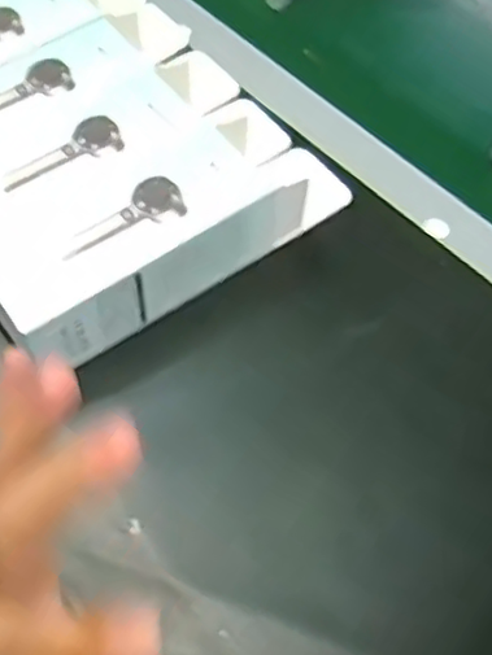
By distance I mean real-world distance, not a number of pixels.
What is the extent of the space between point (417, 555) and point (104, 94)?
31.9 centimetres

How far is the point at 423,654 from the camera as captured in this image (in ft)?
1.16

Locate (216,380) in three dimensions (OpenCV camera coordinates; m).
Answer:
(-0.017, 0.031, 0.434)

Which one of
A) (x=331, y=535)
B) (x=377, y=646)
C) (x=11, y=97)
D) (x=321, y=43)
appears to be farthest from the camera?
(x=321, y=43)

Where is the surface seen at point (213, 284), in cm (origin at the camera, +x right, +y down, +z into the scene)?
(-2.0, -2.6, 45.9)

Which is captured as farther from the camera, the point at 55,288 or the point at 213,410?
the point at 213,410

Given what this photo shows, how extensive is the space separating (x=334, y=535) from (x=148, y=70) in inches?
11.87

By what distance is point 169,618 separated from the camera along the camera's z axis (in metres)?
0.36

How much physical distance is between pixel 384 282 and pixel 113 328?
17.7 cm

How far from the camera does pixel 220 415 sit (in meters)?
0.42

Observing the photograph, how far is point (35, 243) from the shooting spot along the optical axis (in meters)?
0.40

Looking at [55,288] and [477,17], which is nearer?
[55,288]

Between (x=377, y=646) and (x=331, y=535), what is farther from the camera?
(x=331, y=535)

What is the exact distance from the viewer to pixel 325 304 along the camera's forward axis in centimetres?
47.7

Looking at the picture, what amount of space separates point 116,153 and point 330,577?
0.26 m

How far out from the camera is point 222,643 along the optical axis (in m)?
0.35

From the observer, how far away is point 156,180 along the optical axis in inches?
16.91

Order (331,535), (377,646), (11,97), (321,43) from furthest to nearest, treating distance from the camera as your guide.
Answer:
(321,43) → (11,97) → (331,535) → (377,646)

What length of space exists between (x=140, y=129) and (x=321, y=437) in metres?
0.21

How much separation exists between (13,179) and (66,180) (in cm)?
2.9

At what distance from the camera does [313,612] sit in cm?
36.8

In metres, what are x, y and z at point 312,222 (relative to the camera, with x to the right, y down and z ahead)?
(0.041, -0.066, 0.486)

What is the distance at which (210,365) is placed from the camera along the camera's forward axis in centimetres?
43.9
